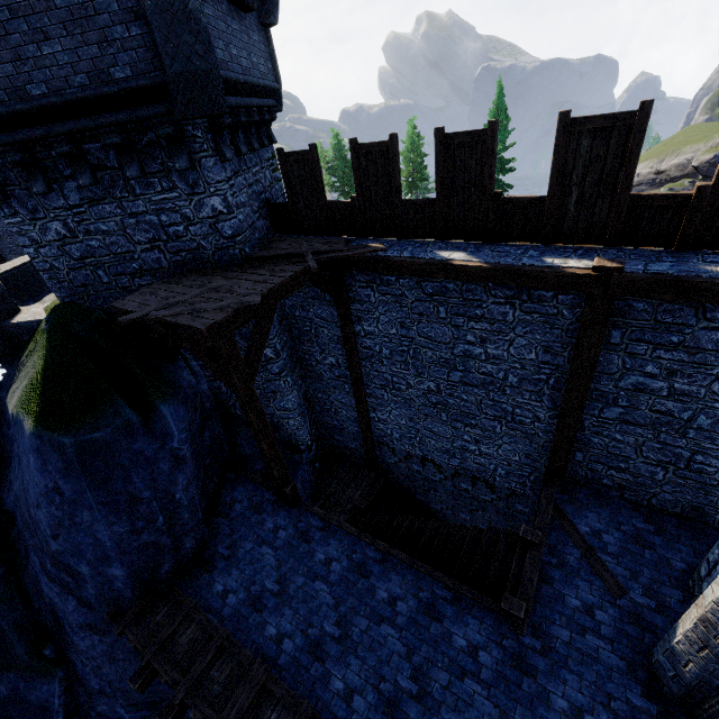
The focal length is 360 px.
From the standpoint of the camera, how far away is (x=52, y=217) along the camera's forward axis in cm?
755

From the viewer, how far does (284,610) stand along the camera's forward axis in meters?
6.82

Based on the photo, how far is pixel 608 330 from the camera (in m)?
5.96

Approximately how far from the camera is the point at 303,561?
297 inches

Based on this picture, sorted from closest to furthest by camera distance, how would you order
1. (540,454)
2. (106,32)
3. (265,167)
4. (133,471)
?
(106,32), (133,471), (540,454), (265,167)

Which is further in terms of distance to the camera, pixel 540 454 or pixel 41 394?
pixel 540 454

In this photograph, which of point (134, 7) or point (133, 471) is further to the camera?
point (133, 471)

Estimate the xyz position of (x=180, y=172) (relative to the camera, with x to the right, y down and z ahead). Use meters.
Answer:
(-3.48, -3.63, 6.98)

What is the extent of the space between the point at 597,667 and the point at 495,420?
14.3ft

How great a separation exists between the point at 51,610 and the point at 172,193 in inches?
386

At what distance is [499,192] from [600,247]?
1972mm

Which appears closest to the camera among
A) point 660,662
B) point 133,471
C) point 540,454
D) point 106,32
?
point 660,662

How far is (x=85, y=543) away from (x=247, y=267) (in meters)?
6.40

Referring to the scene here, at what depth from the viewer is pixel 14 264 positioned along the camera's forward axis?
11641 millimetres

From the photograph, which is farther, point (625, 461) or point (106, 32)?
point (625, 461)

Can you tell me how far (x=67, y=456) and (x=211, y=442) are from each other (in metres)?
2.69

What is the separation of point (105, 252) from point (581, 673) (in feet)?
38.7

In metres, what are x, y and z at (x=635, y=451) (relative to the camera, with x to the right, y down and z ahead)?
(5.29, 1.76, 6.90)

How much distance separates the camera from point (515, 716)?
17.2 feet

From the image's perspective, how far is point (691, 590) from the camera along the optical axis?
20.1 ft

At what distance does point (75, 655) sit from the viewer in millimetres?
8250

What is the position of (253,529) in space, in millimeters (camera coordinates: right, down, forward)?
(-2446, 3921, 8281)

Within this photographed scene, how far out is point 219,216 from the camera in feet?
24.4
